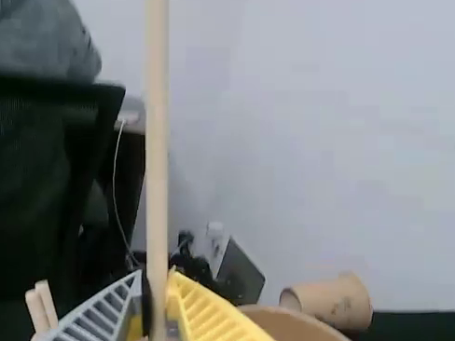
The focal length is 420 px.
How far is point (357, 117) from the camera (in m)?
1.01
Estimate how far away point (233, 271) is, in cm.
159.3
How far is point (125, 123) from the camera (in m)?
1.58
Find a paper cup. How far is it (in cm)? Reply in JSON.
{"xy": [337, 302], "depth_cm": 50.1}
